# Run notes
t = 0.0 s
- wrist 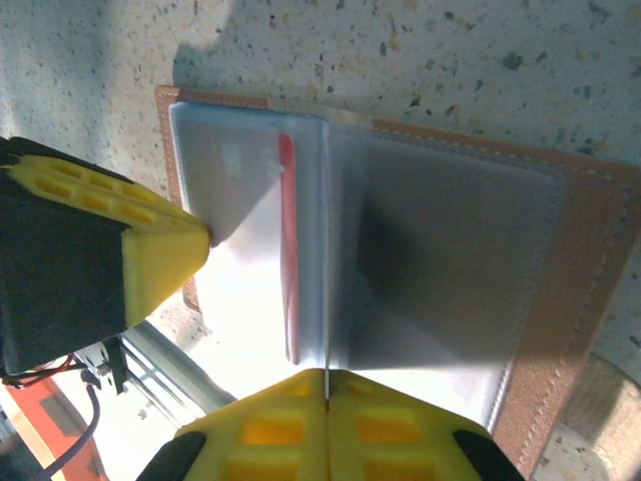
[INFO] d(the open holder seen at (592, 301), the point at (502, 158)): 4 centimeters.
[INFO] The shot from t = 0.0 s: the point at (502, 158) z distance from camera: 8 centimeters.
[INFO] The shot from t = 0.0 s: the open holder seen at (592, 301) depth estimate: 8 centimeters.
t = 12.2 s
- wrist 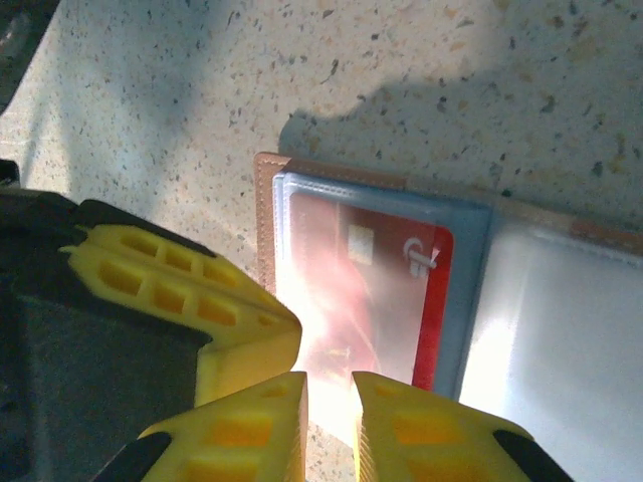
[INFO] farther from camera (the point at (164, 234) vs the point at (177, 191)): The point at (177, 191).
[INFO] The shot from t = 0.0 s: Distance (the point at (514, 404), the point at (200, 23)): 15 centimeters.
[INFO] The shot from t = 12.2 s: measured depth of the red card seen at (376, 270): 11 centimeters.
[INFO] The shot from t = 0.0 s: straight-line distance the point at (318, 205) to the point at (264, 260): 3 centimeters.
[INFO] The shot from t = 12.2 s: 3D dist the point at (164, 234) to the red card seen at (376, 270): 6 centimeters.
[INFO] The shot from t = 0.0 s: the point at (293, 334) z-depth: 14 centimeters.
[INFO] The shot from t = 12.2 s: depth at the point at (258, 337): 10 centimeters.
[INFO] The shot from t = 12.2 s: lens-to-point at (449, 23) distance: 9 centimeters.
